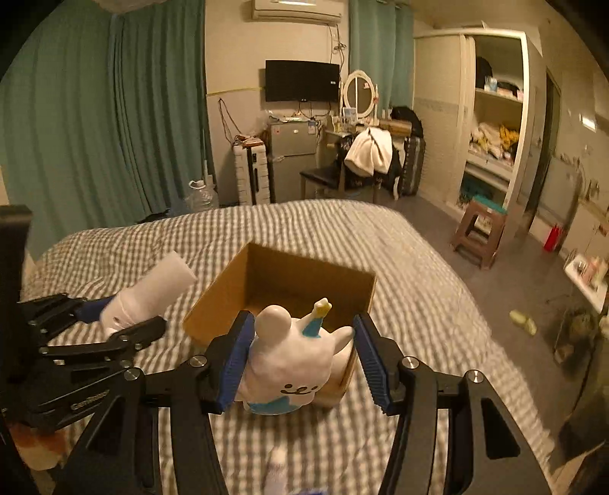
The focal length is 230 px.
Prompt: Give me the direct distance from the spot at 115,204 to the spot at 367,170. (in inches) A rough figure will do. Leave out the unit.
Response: 95

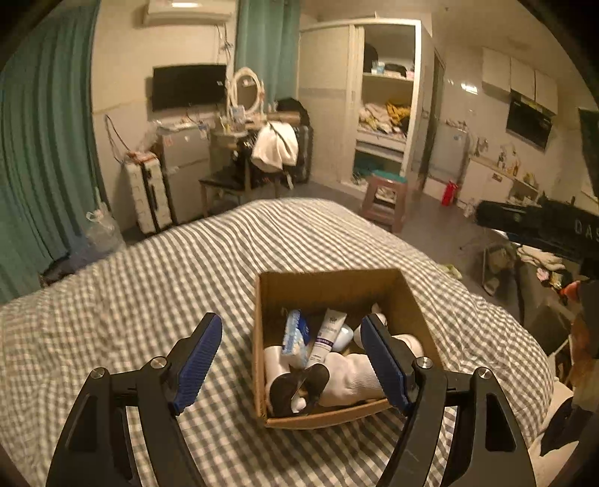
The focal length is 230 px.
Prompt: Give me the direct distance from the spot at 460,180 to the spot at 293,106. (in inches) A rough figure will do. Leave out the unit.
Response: 95

